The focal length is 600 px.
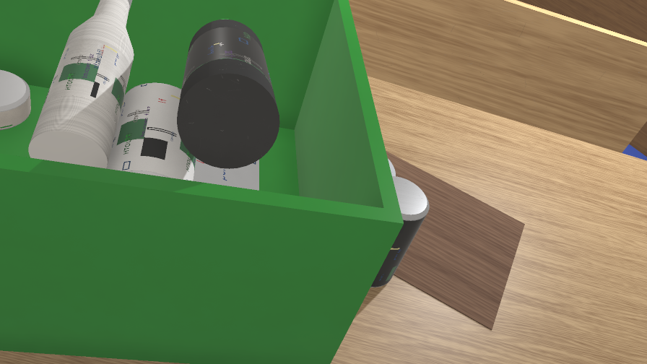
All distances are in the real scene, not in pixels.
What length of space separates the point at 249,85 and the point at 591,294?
0.585 metres

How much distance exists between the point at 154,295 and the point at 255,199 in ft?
0.441

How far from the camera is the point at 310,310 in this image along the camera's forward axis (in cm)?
52.2

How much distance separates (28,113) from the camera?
0.735 metres

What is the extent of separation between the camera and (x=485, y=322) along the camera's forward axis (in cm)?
70.5

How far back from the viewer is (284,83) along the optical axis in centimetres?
81.8

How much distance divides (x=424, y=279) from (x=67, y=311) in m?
0.408

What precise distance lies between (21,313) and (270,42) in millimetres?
441

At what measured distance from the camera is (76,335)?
51.9cm

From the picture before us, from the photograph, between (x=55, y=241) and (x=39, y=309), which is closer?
(x=55, y=241)

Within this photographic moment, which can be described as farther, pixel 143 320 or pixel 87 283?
pixel 143 320

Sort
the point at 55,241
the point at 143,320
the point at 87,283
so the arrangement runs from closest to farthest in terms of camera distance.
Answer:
the point at 55,241 → the point at 87,283 → the point at 143,320

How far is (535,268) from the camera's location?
2.630 ft

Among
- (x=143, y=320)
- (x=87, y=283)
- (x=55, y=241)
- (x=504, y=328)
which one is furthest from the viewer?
(x=504, y=328)

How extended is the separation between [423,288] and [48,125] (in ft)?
1.481

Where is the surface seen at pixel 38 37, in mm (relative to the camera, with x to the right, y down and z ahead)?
(-353, -179, 742)

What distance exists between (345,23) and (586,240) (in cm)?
48.9

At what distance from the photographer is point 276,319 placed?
0.528 m

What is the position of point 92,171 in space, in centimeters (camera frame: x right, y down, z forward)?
(-15.7, -0.7, 40.8)

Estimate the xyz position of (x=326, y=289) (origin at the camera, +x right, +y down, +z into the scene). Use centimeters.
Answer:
(0.3, 9.1, 50.5)

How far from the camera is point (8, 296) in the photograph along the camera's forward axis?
1.562 feet

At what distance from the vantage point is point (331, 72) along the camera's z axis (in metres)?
0.697

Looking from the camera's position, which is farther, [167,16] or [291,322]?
[167,16]
